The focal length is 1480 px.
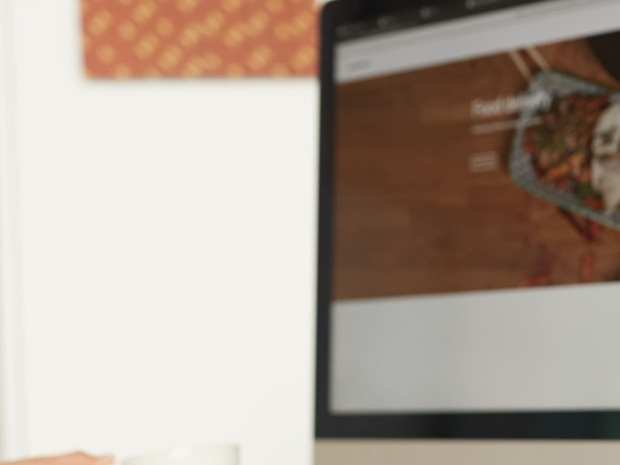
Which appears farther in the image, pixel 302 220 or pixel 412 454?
pixel 302 220

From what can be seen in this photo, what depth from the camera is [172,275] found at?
1.92m

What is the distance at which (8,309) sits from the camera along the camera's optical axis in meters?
1.88

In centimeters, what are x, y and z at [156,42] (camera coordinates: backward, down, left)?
(-193, -25, 20)

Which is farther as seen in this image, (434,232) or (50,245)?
(50,245)

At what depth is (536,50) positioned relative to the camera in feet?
3.96

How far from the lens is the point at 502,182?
123 centimetres

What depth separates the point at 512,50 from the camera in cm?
123

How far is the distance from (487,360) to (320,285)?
0.70 ft

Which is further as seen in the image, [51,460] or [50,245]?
[50,245]

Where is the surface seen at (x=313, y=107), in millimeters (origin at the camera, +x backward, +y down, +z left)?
(-1986, -168, -5)

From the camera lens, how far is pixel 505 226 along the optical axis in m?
1.22

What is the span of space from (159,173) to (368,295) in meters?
0.65

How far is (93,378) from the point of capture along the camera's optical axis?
6.18ft

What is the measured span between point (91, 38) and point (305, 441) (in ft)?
1.94

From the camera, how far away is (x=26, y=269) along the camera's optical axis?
188 cm

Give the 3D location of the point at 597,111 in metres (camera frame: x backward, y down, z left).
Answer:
(-1.16, -0.09, -0.23)

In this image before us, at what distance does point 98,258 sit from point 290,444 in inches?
13.7

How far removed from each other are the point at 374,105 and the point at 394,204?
9cm

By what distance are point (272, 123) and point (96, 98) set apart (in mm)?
236

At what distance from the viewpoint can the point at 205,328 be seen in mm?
1924
